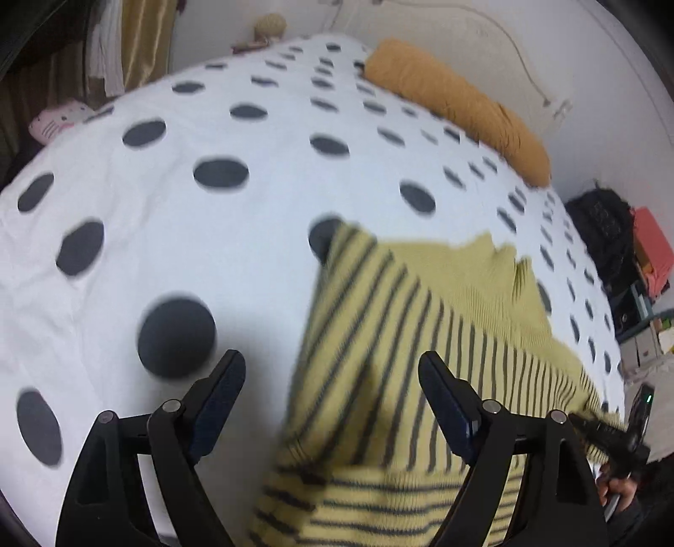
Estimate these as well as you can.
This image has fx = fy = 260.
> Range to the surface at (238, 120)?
328 mm
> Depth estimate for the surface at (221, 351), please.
177 mm
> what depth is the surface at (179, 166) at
246 mm
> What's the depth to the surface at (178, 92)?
323 mm
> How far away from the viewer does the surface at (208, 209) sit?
233 mm
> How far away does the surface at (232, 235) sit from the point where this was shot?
228 mm
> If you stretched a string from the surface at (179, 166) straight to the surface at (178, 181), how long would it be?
27 mm
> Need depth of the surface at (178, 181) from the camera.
236 mm
